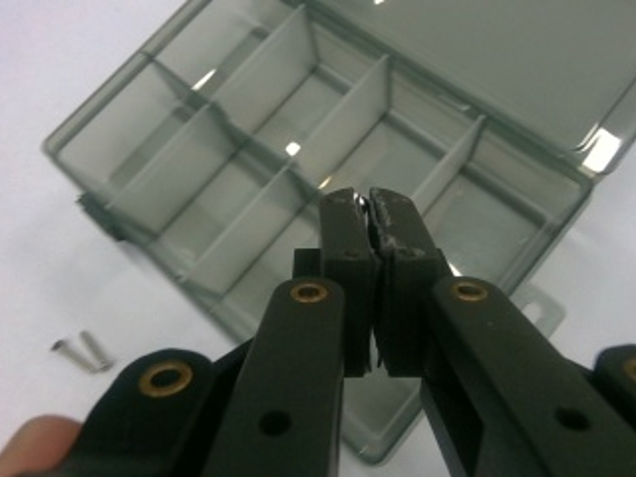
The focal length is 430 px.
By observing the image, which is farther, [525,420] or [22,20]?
[22,20]

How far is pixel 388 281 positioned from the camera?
0.082m

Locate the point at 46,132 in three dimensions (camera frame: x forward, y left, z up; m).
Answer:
(0.253, 0.156, 0.061)

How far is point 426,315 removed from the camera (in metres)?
0.077

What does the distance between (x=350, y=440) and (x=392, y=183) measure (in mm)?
117

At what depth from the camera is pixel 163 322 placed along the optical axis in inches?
8.25

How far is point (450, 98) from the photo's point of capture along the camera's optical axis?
0.578ft

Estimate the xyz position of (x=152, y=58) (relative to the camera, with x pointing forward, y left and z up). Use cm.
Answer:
(20.5, 7.8, 8.5)

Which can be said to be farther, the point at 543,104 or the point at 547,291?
the point at 543,104

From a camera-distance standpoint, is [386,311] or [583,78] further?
[583,78]

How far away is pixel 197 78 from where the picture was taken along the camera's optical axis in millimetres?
243

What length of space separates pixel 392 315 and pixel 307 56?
179 mm

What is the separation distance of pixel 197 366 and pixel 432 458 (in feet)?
0.481

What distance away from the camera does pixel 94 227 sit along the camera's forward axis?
0.230 meters

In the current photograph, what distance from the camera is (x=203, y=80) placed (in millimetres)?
243

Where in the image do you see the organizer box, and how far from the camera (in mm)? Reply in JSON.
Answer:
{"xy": [239, 128], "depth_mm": 205}

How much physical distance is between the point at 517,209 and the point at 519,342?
0.151 meters

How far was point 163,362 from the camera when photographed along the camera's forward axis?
2.52 inches

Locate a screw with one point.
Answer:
(364, 201)
